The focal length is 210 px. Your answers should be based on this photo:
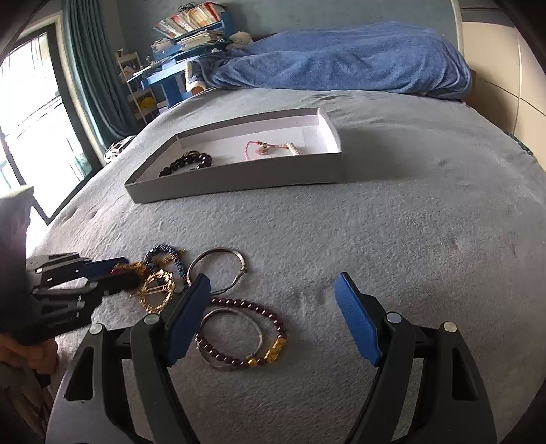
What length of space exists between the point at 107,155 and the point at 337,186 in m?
1.925

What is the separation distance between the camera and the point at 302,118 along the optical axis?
34.2 cm

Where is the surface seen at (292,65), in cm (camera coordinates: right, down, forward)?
(10.1, -71.1, 73.9)

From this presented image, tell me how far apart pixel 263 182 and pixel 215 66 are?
1047mm

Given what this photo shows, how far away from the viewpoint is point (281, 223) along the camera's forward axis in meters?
0.193

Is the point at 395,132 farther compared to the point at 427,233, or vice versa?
the point at 395,132

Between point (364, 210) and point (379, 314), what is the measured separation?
132 mm

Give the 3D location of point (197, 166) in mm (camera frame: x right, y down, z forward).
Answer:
(-106, -85, 286)

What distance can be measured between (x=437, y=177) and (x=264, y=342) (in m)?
0.272

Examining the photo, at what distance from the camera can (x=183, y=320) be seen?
2.90 inches

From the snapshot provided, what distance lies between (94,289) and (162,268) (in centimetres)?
7.1

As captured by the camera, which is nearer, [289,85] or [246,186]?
[246,186]

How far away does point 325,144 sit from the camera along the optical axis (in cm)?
28.9

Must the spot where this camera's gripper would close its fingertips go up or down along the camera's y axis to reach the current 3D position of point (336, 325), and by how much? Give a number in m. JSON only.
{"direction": "down", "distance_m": 0.028}

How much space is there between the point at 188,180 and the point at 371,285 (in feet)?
0.714

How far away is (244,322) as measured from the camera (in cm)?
13.2

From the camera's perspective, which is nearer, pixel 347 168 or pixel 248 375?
pixel 248 375

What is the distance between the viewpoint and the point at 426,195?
18.5cm

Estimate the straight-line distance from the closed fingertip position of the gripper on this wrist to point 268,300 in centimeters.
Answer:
2.1

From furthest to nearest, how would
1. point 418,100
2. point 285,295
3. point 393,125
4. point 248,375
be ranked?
point 418,100 > point 393,125 > point 285,295 > point 248,375

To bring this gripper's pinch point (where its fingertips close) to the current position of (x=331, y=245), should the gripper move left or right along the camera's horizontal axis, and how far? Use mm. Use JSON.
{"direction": "right", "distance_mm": 49}

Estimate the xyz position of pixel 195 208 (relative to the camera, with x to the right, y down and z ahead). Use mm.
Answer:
(-87, -19, 234)

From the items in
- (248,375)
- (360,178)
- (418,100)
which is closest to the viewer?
(248,375)

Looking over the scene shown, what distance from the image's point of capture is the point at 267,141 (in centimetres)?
32.9

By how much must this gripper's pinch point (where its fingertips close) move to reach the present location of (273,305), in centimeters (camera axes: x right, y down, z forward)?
(0.1, 2.0, 0.9)

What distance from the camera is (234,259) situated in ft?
0.568

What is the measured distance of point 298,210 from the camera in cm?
20.1
